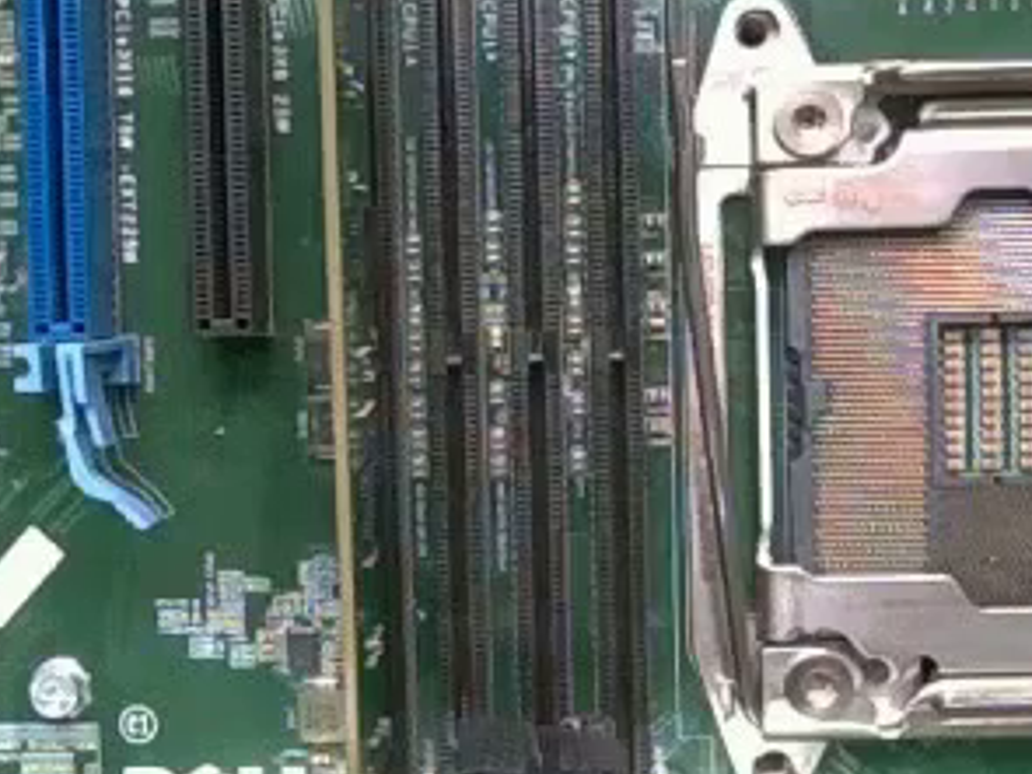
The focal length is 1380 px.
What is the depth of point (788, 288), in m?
0.173
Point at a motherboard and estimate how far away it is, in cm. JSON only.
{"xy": [232, 639], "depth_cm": 18.0}
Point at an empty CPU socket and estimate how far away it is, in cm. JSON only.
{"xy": [1002, 390], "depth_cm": 17.4}
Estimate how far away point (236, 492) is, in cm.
18.0
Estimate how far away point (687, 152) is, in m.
0.174
